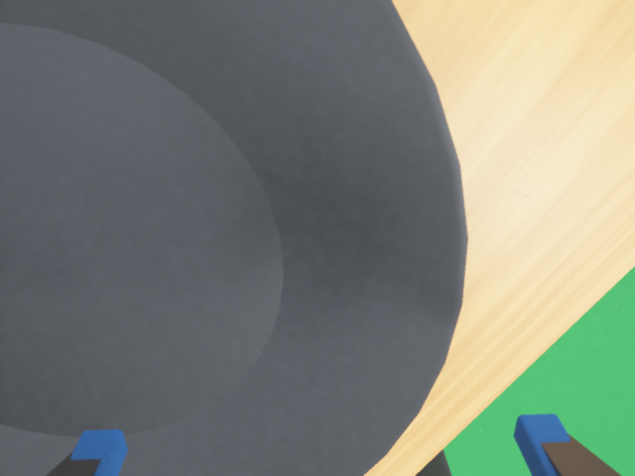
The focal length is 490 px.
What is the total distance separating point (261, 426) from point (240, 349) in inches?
1.31

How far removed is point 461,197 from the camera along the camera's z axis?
0.435ft

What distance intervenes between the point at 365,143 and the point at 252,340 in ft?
0.270

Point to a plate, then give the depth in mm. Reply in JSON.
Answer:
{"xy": [221, 234], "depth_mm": 154}

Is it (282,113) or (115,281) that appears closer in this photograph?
(282,113)

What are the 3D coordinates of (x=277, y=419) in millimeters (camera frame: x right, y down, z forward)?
(-15, 68, 182)

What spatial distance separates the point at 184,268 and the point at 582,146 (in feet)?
0.431

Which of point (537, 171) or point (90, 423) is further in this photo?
point (90, 423)

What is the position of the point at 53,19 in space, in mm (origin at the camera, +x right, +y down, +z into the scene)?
(-67, -56, 125)

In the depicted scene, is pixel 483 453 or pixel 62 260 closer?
pixel 62 260

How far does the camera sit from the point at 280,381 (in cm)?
17.7

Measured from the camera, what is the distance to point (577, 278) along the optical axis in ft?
0.566

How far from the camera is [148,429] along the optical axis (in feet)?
0.621

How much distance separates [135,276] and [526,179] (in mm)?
129

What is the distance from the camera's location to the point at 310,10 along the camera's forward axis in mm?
115

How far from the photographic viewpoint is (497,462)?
43.91 inches

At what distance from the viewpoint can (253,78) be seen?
0.129 meters

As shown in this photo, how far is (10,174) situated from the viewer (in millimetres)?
143
